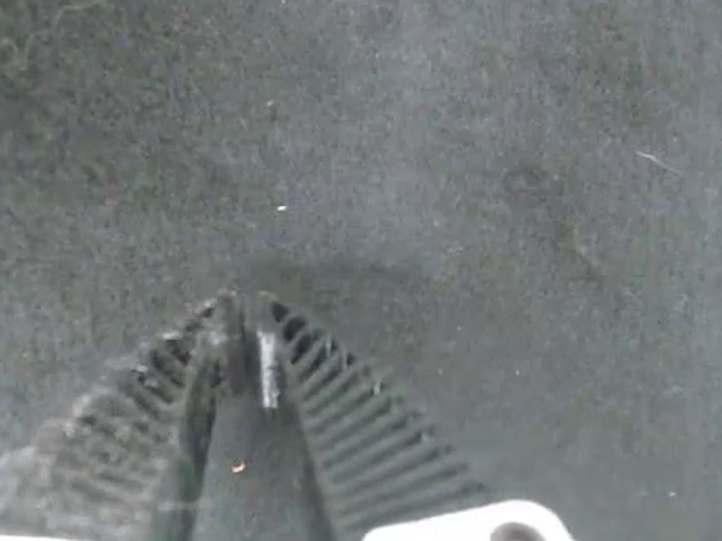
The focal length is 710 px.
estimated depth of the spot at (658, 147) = 0.168 metres
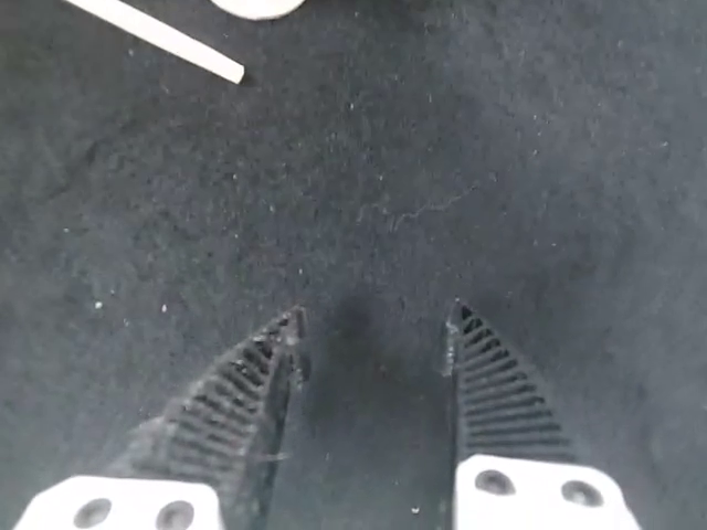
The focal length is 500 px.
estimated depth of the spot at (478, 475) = 0.078 metres
